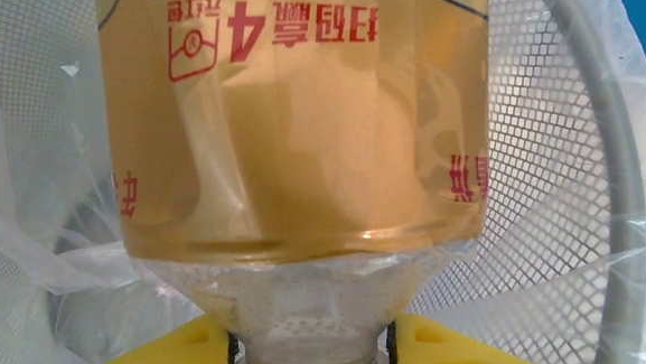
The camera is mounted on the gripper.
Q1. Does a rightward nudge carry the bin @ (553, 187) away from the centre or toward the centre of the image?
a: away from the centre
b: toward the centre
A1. a

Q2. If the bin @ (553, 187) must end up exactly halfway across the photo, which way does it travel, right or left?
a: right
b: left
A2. b

